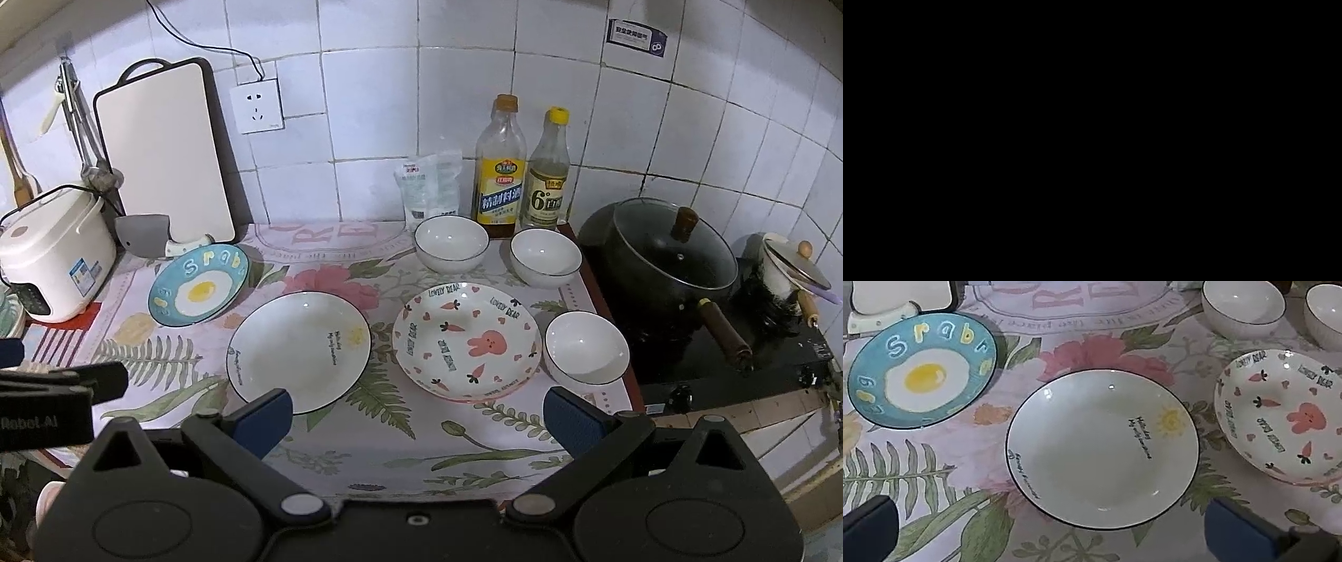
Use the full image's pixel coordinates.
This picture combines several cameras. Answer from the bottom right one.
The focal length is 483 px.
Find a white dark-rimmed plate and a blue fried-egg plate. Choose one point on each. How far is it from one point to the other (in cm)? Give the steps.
White dark-rimmed plate: pixel (1102, 447), depth ≈ 50.4 cm
Blue fried-egg plate: pixel (922, 375), depth ≈ 60.9 cm
Difference across the image ≈ 23.4 cm
Depth difference = 60.9 - 50.4 = 10.5 cm
Straight-line distance = √(difference across the image² + depth difference²) = √(23.4² + 10.5²) = 25.6 cm
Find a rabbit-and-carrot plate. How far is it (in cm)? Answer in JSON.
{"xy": [1292, 414], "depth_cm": 52.5}
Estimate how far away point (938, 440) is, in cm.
54.0
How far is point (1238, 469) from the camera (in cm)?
48.4
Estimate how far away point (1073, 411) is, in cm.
54.1
